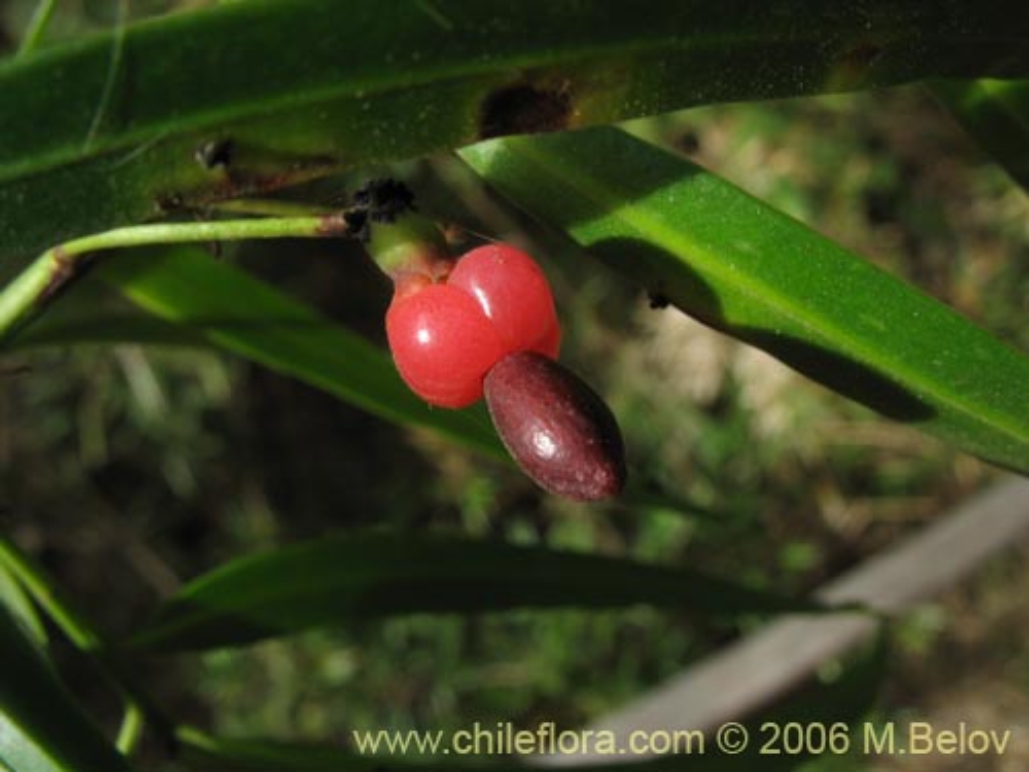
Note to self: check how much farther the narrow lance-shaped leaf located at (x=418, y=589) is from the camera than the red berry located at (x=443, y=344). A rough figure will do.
2 inches.
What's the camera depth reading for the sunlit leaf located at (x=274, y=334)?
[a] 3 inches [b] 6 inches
[b] 6 inches
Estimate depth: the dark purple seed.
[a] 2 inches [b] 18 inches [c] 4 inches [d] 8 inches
[c] 4 inches
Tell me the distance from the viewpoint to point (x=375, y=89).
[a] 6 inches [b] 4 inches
[b] 4 inches
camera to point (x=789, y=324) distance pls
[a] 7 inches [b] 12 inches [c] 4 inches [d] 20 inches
[c] 4 inches
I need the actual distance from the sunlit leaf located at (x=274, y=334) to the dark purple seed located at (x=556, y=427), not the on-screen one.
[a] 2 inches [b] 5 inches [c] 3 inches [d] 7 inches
[a] 2 inches
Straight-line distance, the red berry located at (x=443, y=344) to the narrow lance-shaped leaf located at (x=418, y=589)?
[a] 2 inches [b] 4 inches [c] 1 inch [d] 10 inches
[a] 2 inches
